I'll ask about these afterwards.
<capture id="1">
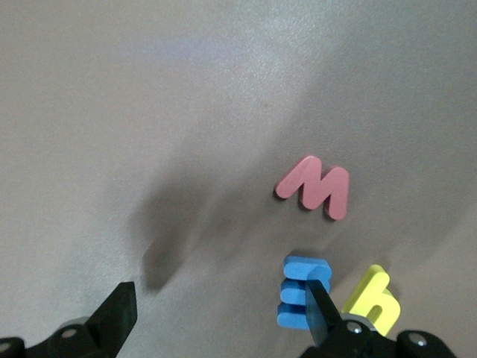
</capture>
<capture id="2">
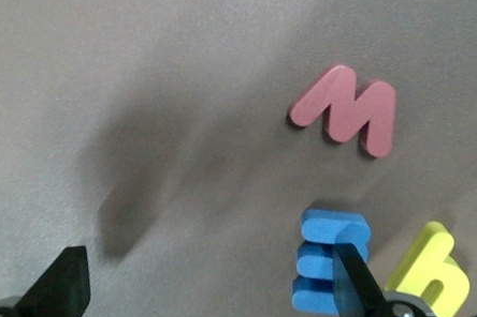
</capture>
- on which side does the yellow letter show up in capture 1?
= right
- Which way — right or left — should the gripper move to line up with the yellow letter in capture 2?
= right
